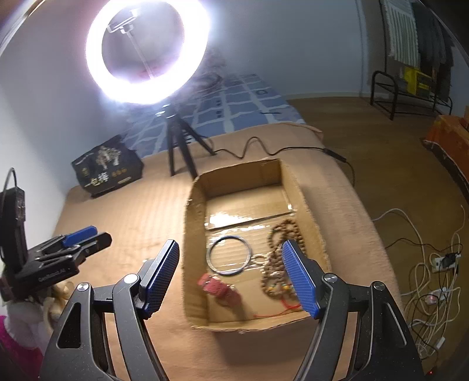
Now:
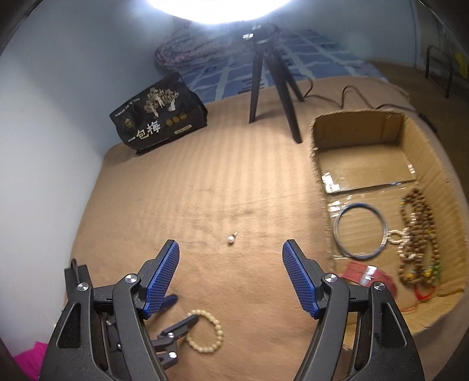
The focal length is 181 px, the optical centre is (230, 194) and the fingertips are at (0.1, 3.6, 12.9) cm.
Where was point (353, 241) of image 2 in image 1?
[222, 263]
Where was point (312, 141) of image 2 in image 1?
[191, 194]
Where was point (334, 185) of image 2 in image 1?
[213, 224]
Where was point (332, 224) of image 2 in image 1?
[206, 252]
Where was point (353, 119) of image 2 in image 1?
[232, 171]
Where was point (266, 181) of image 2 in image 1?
[171, 222]
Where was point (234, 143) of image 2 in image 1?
[156, 193]
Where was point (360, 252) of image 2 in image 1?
[226, 271]
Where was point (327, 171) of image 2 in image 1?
[210, 213]
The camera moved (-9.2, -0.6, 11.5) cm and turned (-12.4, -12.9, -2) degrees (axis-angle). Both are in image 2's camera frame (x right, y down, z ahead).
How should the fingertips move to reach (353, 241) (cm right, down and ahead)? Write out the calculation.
Match in image 1: (222, 263)
Lens distortion: too large to triangulate
Depth: about 16.5 cm
Right of the camera: about 13.9 cm
Down from the camera: about 5.2 cm
Offset = (right, down, depth) - fingertips = (13.9, 5.2, 16.5) - (0.1, 3.6, 12.9) = (13.8, 1.6, 3.6) cm
Would the fingertips close on that exact spot? no
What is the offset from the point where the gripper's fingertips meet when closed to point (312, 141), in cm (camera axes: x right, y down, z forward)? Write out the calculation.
Match in image 1: (191, 194)
Lens distortion: too large to triangulate
Depth: about 18.5 cm
Right of the camera: about 9.4 cm
Down from the camera: about -6.1 cm
Offset = (right, down, depth) - fingertips = (9.4, -6.1, 18.5) - (0.1, 3.6, 12.9) = (9.3, -9.7, 5.6) cm
Would the fingertips close on that exact spot? no
